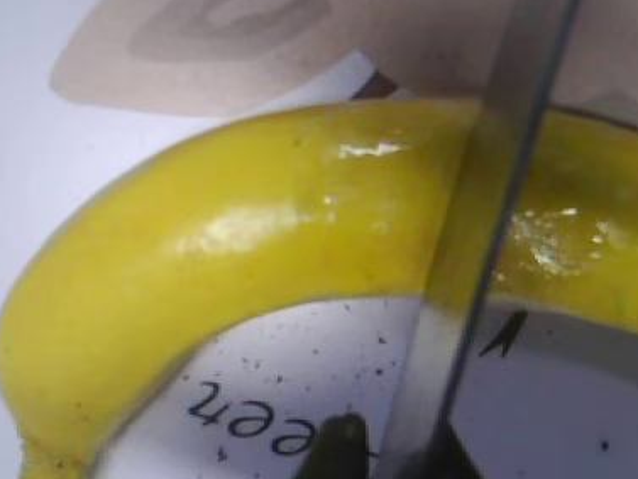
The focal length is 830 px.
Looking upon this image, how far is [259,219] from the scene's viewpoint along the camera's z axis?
4.90 inches

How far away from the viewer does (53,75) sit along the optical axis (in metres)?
0.156

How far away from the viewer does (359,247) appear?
125 millimetres

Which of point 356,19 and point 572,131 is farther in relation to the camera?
point 356,19

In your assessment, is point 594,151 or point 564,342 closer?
point 594,151

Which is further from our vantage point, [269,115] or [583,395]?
[583,395]

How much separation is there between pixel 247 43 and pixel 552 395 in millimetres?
87

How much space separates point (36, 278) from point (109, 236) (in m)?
0.014

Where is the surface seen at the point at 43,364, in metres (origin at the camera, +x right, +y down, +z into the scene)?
(-0.044, 0.020, 0.135)

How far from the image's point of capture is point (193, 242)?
0.414 ft

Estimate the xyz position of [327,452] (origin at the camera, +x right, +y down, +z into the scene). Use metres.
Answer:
(0.001, 0.027, 0.105)

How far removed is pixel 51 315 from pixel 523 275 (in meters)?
0.073

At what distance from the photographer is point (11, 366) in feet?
0.450

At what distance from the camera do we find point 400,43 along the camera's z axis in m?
0.152

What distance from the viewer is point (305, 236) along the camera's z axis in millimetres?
124

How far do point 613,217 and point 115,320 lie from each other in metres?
0.077

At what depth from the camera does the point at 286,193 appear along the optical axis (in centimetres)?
12.4

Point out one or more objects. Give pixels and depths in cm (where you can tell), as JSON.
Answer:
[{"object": "banana", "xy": [249, 246], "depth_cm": 12.5}, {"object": "blade", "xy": [501, 171]}]
